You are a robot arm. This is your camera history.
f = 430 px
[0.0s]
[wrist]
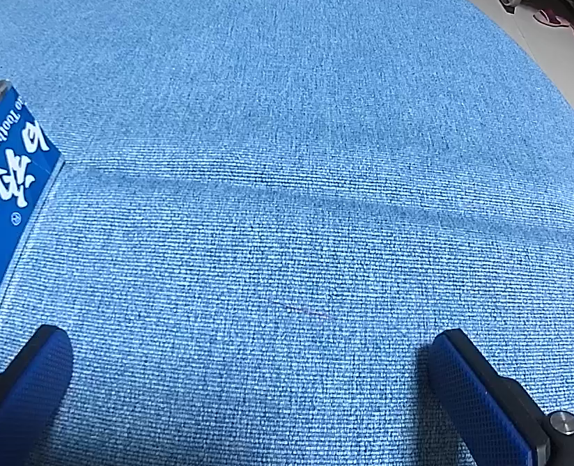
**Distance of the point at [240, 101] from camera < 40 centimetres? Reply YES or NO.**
YES.

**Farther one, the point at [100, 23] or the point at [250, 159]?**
point at [100, 23]

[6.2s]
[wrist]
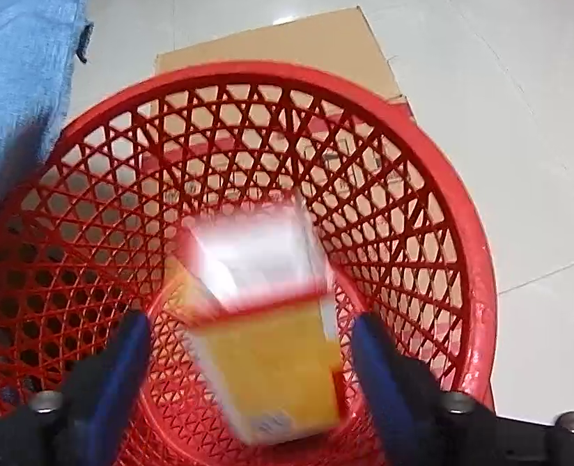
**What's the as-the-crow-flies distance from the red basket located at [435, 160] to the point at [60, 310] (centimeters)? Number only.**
20.6

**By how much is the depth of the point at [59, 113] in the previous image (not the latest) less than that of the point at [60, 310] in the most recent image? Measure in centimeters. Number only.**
5.2

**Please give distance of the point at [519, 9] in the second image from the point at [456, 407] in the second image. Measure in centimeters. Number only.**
125.5

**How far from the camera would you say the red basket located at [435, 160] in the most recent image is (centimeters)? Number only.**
16.0

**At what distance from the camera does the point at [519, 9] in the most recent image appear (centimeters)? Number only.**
95.2

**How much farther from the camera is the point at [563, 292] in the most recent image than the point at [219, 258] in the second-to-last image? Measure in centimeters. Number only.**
49.9

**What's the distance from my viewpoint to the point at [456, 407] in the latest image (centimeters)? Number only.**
7.7

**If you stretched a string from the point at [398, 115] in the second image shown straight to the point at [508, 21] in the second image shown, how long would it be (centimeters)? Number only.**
107.4

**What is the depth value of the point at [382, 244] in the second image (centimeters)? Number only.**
22.4

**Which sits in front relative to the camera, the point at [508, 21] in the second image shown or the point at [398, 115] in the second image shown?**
point at [398, 115] in the second image shown

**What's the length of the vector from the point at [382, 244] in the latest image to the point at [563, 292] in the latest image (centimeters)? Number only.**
60.2

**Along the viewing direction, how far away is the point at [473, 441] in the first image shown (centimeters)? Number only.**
8.4

